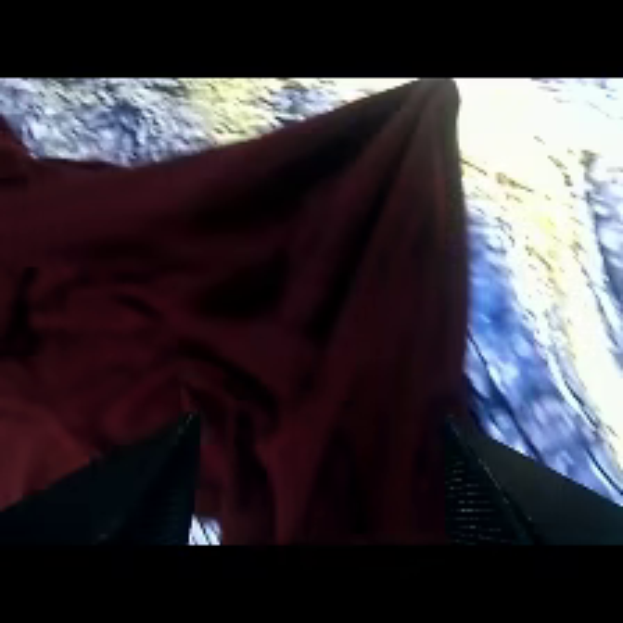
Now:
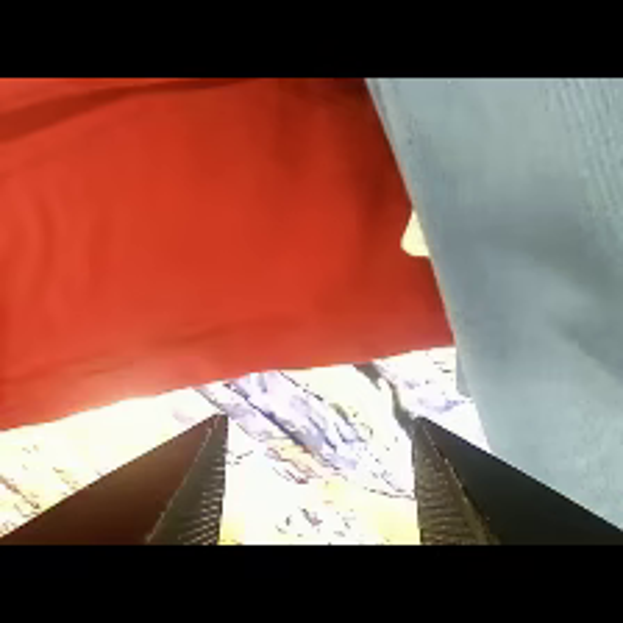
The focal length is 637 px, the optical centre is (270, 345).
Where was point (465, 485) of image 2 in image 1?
on the gripper
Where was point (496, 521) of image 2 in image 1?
on the gripper
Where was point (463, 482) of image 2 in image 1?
on the gripper
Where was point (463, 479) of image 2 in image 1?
on the gripper
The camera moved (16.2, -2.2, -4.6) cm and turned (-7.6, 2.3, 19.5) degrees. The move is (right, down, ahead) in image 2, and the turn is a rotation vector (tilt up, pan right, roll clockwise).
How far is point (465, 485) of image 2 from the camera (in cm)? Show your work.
Match in image 1: it moves with the camera, so can't triangulate
Depth by eye ~ 14.0 cm
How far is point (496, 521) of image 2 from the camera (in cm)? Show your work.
Match in image 1: it moves with the camera, so can't triangulate
Depth by eye ~ 12.6 cm
